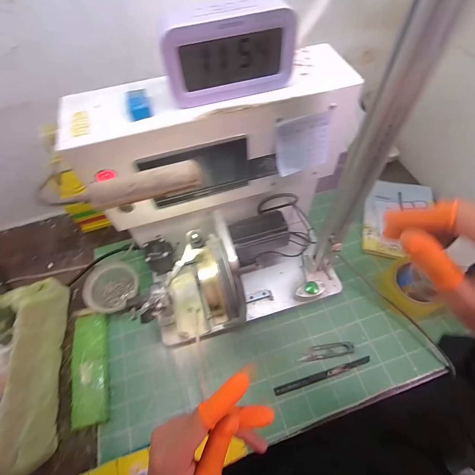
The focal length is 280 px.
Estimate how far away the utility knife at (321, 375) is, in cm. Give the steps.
Edge pixels: (274, 392), (369, 359)
True size across the view ≈ 17.0 cm
Size in pixels = √((369 - 274)² + (392 - 359)²) = 101 px
Distance = focal length · true size / size in pixels = 280 · 17.0 / 101 = 47.1 cm
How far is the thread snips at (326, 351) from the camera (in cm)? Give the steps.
Edge pixels: (299, 359), (354, 349)
True size across the view ≈ 9.9 cm
Size in pixels = √((354 - 299)² + (359 - 349)²) = 56 px
Distance = focal length · true size / size in pixels = 280 · 9.9 / 56 = 49.5 cm
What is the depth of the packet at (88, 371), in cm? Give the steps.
Edge pixels: (91, 314), (91, 425)
True size across the view ≈ 19.7 cm
Size in pixels = 425 - 314 = 111 px
Distance = focal length · true size / size in pixels = 280 · 19.7 / 111 = 49.7 cm
